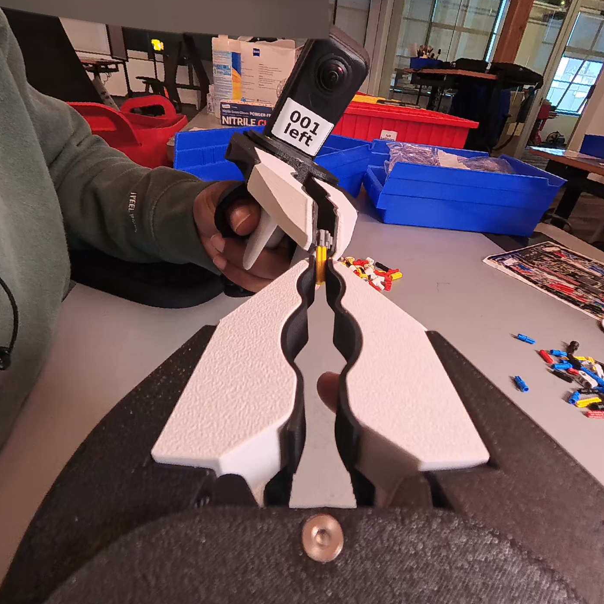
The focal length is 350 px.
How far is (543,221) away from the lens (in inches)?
26.04

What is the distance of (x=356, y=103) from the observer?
973mm

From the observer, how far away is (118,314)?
0.323 m

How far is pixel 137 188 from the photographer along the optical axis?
0.320 m

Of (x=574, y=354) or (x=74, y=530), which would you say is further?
(x=574, y=354)

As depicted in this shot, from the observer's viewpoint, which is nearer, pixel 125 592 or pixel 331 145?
pixel 125 592

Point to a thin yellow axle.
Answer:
[320, 268]

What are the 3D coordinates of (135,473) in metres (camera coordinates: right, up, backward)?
(-0.029, -0.030, -0.064)

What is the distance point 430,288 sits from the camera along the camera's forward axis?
40.9 centimetres

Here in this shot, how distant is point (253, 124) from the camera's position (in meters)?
1.028

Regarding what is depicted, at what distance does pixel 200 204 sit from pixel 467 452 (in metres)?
0.245

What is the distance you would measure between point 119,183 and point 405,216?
0.414 m

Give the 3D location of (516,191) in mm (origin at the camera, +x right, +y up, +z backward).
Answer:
(343, 177, -528)

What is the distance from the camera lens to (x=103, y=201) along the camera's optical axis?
328 millimetres

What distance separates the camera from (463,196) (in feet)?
1.765

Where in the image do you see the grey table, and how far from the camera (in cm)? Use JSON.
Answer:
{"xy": [471, 327], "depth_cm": 34.7}

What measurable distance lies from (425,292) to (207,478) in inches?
14.79

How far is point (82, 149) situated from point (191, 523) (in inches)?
15.63

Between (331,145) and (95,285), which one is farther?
(331,145)

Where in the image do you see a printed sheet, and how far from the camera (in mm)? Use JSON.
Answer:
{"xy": [570, 278], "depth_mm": 464}
